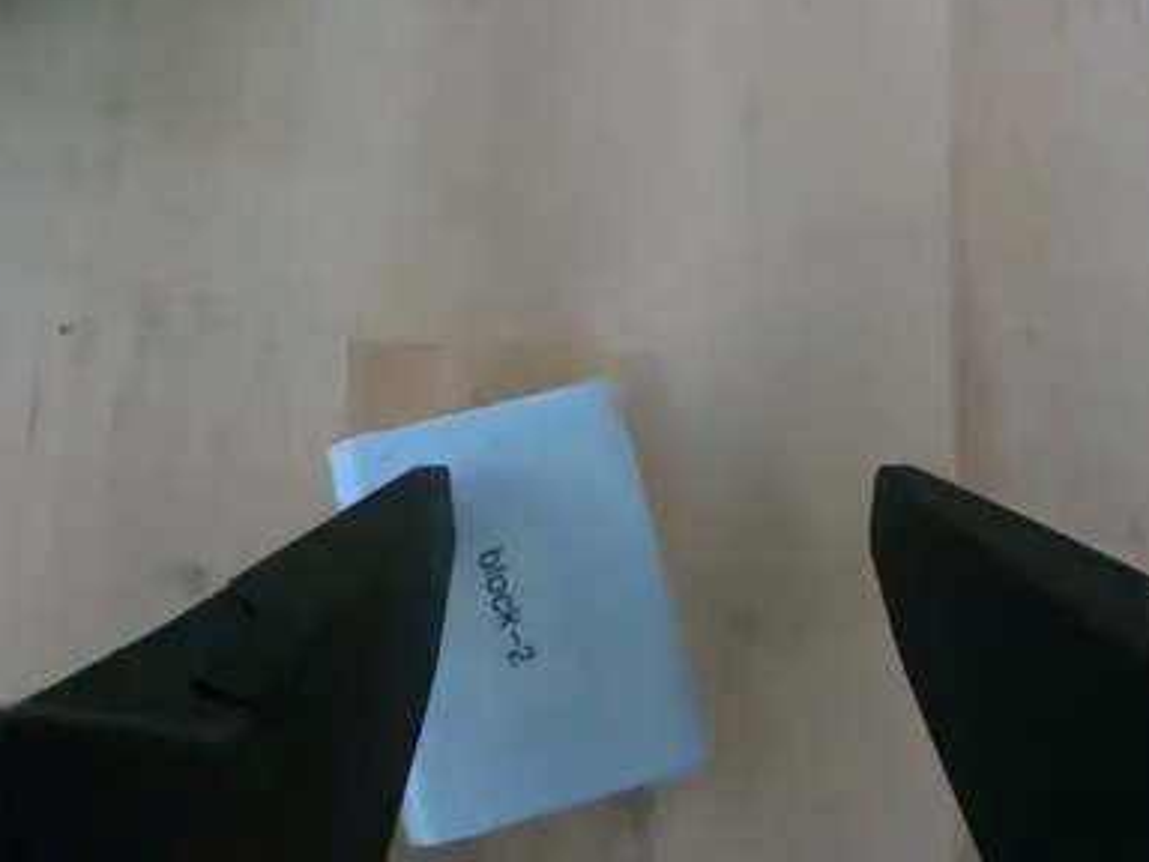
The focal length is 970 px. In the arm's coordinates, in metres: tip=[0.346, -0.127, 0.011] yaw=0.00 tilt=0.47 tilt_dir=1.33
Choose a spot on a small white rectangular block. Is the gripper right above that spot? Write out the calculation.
Small white rectangular block: pixel (525, 653)
Going straight down, the gripper lands at: (667, 500)
Error right in the picture ≈ -0.016 m
Error up in the picture ≈ -0.016 m
Picture right, in the arm's axes = (cos(yaw), sin(yaw)) = (cos(0.00), sin(0.00)) = (1.000, 0.000)
Picture up, in the arm's axes = (-sin(yaw), cos(yaw)) = (0.000, 1.000)
Move = error right · picture right + error up · picture up = -0.016 · (1.000, 0.000) + (-0.016) · (0.000, 1.000) = (-0.016, -0.016) m
New position = tip + move = (0.346, -0.127) + (-0.016, -0.016) = (0.330, -0.143) m
Distance to move = √((-0.016)² + (-0.016)²) = 0.023 m
Lined up (within 0.02 m)? 0.023 ≥ 0.02, so no
